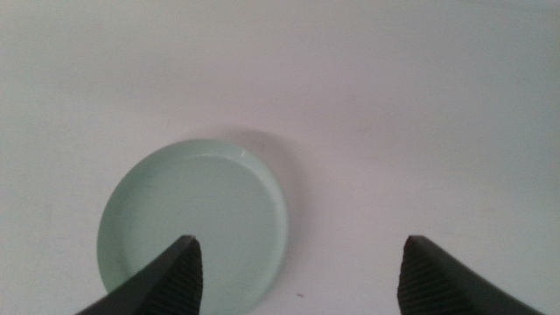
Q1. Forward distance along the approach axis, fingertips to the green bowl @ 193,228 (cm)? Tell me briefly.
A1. Around 25.8 centimeters to go.

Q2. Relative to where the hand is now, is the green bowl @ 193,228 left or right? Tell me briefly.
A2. Hmm, left.

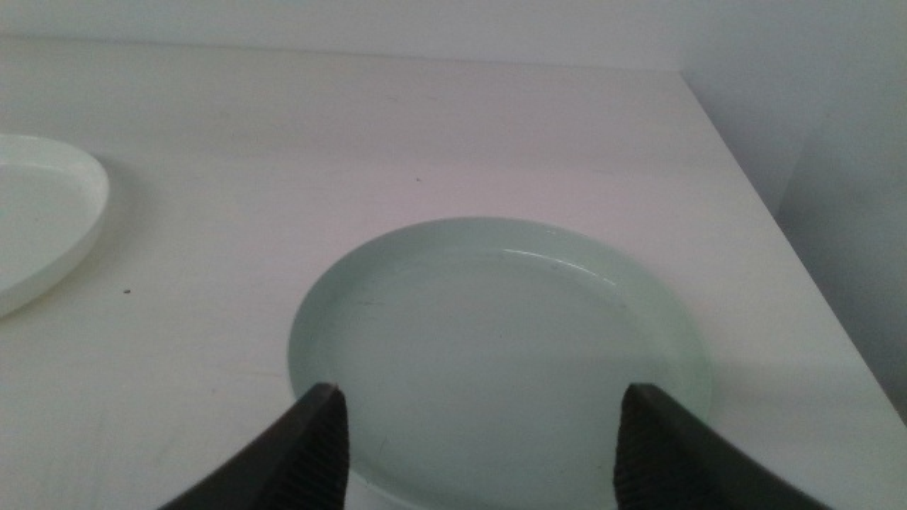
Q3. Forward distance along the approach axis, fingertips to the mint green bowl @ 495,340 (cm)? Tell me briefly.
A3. Around 18.0 centimeters to go.

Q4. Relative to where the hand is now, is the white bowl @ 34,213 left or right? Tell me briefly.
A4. Hmm, left.

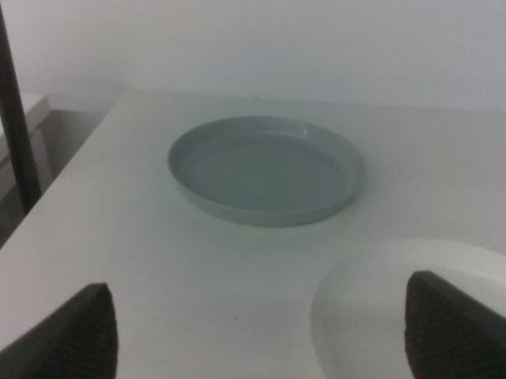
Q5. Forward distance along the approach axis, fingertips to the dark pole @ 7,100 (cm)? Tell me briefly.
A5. Around 29.5 centimeters to go.

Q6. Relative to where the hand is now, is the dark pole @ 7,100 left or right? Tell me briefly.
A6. Hmm, left.

